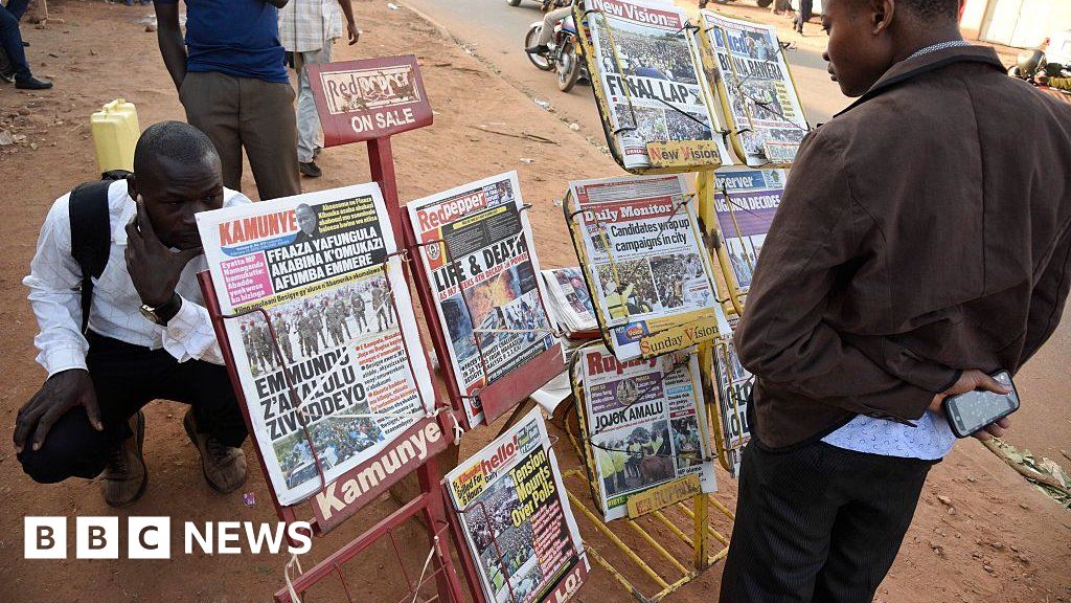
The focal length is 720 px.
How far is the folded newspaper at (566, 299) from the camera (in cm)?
300.4
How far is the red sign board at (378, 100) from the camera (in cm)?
190.5
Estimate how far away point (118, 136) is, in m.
3.602
